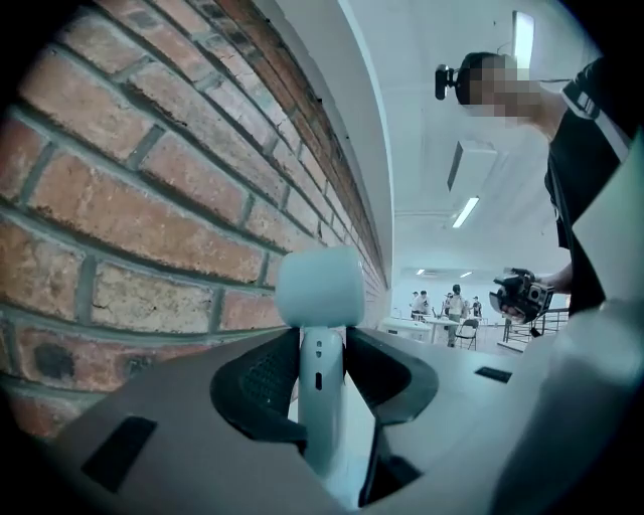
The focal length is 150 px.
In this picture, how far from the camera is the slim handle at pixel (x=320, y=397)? 7.1 cm
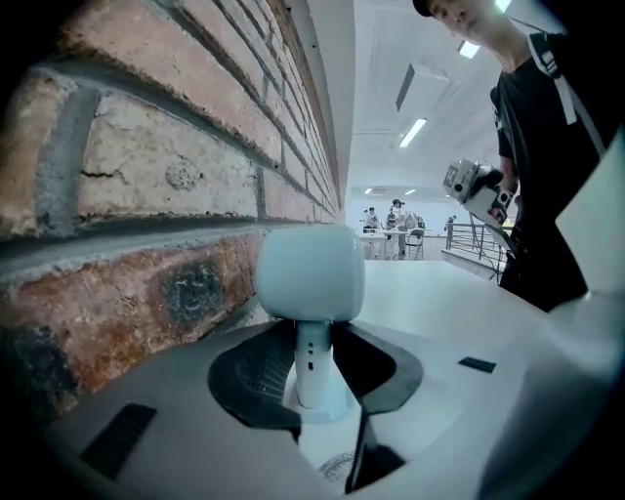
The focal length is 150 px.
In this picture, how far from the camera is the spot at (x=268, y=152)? 12.4 cm
